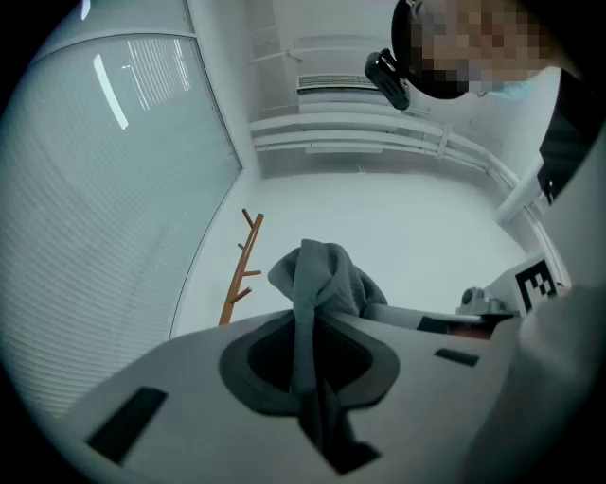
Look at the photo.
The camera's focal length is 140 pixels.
How far is the spot at pixel (378, 244) from me, looking through this camera?
[1] 1.896 m
[2] 0.866 m
[2] 0.866 m
Is the distance from the camera to the spot at pixel (183, 161) smaller than the distance from the camera to the spot at pixel (224, 295)?
[1] No
[2] Yes
[2] Yes
Depth of the spot at pixel (319, 155) minus depth of the spot at pixel (259, 298)?
[1] 0.373 m
[2] 0.814 m
[2] 0.814 m
Of the spot at pixel (216, 306) and the spot at pixel (394, 243), which lies nearer to the camera?
[1] the spot at pixel (216, 306)
[2] the spot at pixel (394, 243)
[1] the spot at pixel (216, 306)
How far does the spot at pixel (216, 306) sit from the spot at pixel (224, 295)?
[1] 0.197 m
[2] 0.100 m
[2] 0.100 m
